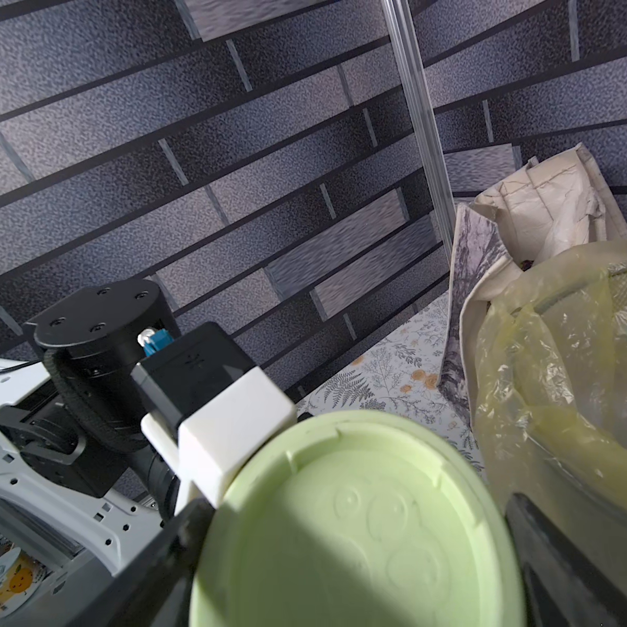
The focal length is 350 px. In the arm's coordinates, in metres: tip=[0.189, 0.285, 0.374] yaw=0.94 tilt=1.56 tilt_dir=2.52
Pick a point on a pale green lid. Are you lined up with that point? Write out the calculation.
Pale green lid: at (357, 530)
Going straight down, the gripper lands at: (355, 516)
Error right in the image ≈ 0.004 m
Error up in the image ≈ -0.011 m
Image right, in the arm's axes = (cos(yaw), sin(yaw)) = (cos(0.94), sin(0.94)) = (0.590, 0.808)
Image up, in the arm's axes = (-sin(yaw), cos(yaw)) = (-0.808, 0.590)
Move = error right * image right + error up * image up = 0.004 * (0.590, 0.808) + (-0.011) * (-0.808, 0.590) = (0.011, -0.003) m
Goal = tip + move = (0.189, 0.285) + (0.011, -0.003) = (0.200, 0.282) m
Distance to move = sqrt(0.011^2 + (-0.003)^2) = 0.011 m
Lined up (within 0.02 m)? 0.011 < 0.02, so yes
